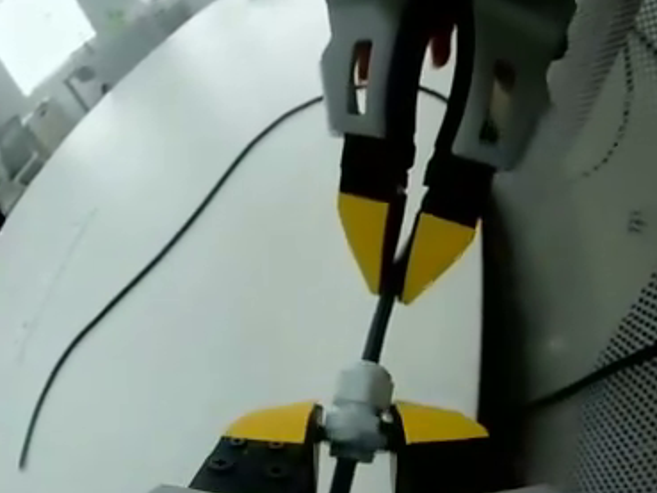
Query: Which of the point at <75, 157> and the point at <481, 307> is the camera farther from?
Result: The point at <75, 157>.
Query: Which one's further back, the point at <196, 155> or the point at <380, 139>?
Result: The point at <196, 155>.
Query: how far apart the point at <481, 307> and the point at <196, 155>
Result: 42.2 centimeters.
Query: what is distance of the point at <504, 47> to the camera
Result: 9.2 centimeters.
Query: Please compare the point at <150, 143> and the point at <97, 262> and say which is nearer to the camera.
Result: The point at <97, 262>.
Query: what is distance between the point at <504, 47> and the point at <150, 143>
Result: 63.9 centimeters.
